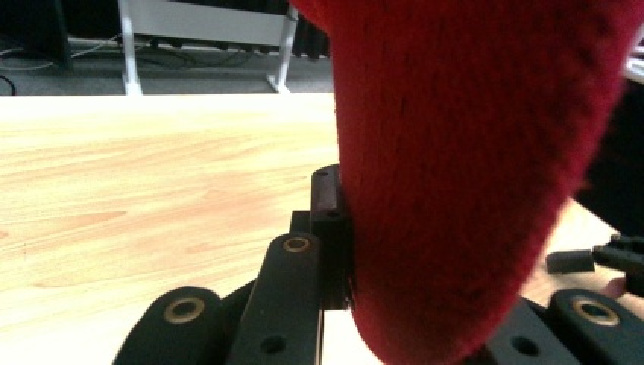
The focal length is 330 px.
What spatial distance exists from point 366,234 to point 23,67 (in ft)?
6.014

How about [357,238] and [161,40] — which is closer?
[357,238]

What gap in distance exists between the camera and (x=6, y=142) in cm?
28.6

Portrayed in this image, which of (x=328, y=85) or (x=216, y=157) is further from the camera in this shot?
(x=328, y=85)

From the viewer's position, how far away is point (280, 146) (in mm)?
393

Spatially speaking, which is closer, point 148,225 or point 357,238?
point 357,238

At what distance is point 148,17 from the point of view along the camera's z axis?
4.444ft

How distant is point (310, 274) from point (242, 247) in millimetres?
216

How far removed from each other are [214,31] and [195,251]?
60.11 inches

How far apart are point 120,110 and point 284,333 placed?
39.5cm

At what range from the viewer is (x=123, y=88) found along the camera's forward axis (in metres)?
1.417

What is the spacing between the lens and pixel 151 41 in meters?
1.758

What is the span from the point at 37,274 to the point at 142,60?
172.8 centimetres

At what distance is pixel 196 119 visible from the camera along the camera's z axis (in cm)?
38.9

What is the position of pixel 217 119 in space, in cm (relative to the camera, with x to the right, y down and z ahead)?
(-12.7, -7.7, 40.0)

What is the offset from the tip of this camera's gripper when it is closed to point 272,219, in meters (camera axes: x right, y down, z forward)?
(-0.055, 0.026, 0.188)

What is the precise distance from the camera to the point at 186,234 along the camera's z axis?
0.262m

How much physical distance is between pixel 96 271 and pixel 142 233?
4.0 cm

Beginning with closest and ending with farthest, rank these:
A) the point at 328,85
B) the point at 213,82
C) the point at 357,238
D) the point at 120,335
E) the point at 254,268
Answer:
the point at 357,238 → the point at 120,335 → the point at 254,268 → the point at 213,82 → the point at 328,85

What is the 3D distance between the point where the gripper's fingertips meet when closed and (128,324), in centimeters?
17.6

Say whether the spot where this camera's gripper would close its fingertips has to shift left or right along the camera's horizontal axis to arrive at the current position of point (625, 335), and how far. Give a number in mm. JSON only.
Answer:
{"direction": "right", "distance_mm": 38}

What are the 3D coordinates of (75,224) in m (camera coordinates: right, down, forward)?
(-0.184, 0.031, 0.243)

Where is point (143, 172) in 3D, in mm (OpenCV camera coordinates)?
(-164, -9, 301)

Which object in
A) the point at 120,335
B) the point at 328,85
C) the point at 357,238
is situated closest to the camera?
the point at 357,238

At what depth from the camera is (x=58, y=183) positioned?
267 mm

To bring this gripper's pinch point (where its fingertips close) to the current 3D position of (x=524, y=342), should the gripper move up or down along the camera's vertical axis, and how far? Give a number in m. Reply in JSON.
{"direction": "down", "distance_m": 0.018}

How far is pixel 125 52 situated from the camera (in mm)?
1357
